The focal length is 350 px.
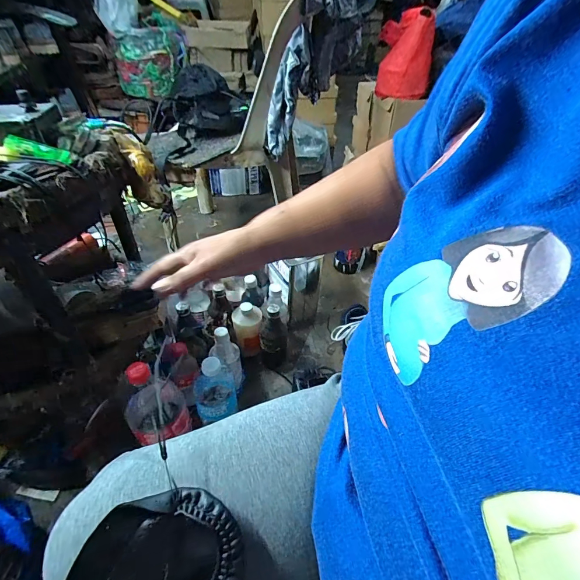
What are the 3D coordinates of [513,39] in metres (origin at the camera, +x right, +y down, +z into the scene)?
(0.099, -0.110, 0.156)

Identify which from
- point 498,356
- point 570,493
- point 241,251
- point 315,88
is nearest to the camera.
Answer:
point 570,493

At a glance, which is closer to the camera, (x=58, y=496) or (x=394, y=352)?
(x=394, y=352)

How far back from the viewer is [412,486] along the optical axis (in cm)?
15.5

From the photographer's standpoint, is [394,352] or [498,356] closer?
[498,356]

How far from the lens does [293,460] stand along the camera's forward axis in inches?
10.89

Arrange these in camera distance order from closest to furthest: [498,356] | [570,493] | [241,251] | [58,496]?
[570,493] < [498,356] < [241,251] < [58,496]

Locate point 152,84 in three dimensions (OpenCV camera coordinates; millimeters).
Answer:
(-602, -898, 1562)

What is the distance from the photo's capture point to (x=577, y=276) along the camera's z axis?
0.123 m

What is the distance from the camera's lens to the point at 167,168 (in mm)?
858

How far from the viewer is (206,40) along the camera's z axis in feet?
5.147

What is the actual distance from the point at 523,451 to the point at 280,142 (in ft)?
3.320

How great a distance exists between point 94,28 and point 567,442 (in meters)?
1.941

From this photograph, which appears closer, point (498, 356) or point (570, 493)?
point (570, 493)

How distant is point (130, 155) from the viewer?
518 mm

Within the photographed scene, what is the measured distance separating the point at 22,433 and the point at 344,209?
703 mm

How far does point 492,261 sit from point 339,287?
0.987 m

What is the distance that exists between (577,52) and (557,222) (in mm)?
72

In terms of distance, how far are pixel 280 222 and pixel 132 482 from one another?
27.4cm

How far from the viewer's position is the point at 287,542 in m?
0.252

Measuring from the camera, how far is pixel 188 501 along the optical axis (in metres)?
0.243

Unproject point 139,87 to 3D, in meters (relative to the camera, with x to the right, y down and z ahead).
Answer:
(-0.659, -0.884, 1.557)

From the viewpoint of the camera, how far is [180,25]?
1.564 meters
